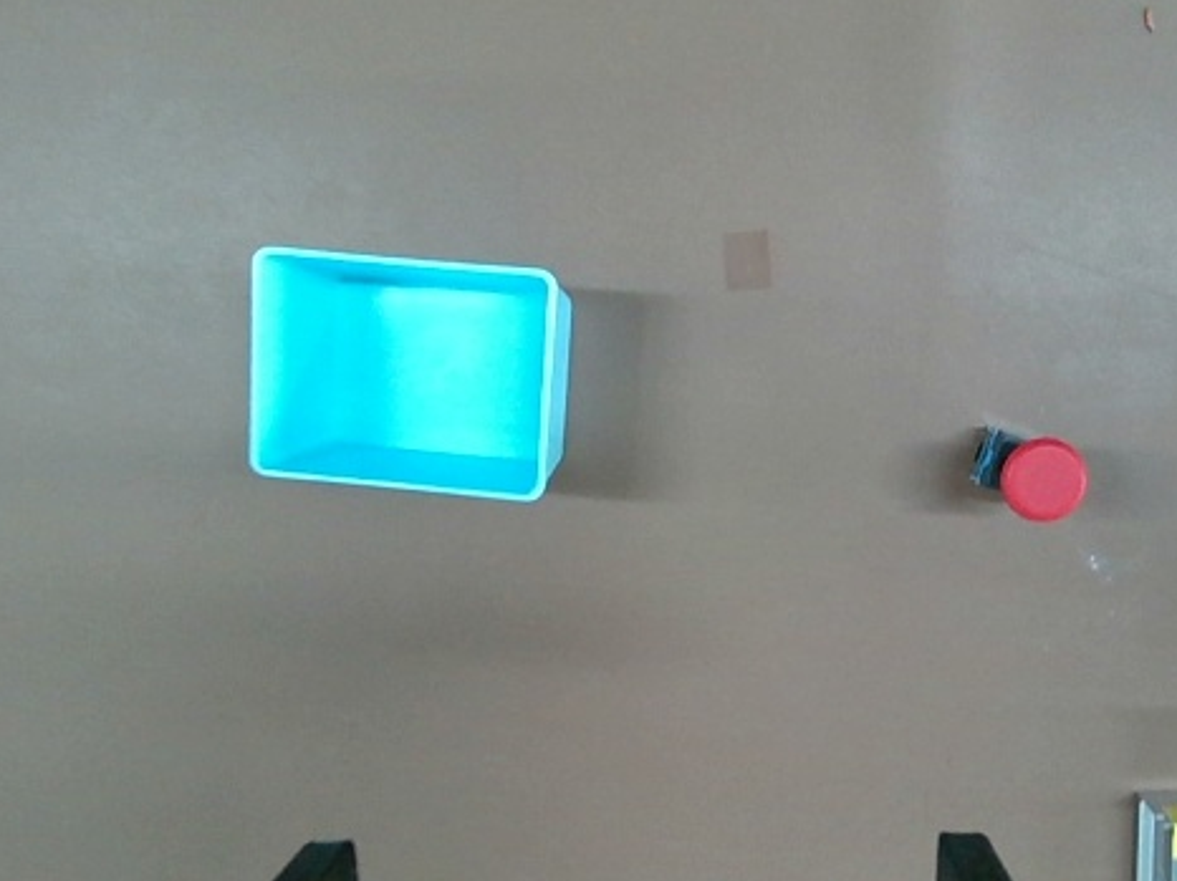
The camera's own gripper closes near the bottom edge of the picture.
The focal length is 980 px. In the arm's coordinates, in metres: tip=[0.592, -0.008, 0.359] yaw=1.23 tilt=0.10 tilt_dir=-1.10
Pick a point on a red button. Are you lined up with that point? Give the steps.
Red button: at (1046, 473)
Spot straight below the gripper: (743, 495)
Error right in the picture ≈ 0.141 m
Error up in the picture ≈ 0.021 m
Picture right, in the arm's axes = (cos(yaw), sin(yaw)) = (cos(1.23), sin(1.23)) = (0.334, 0.942)
Picture up, in the arm's axes = (-sin(yaw), cos(yaw)) = (-0.942, 0.334)
Move = error right × picture right + error up × picture up = 0.141 × (0.334, 0.942) + 0.021 × (-0.942, 0.334) = (0.027, 0.140) m
Target = tip + move = (0.592, -0.008) + (0.027, 0.140) = (0.619, 0.132) m
Length of the move = √(0.027² + 0.140²) = 0.143 m
Lined up (within 0.02 m)? 0.143 ≥ 0.02, so no
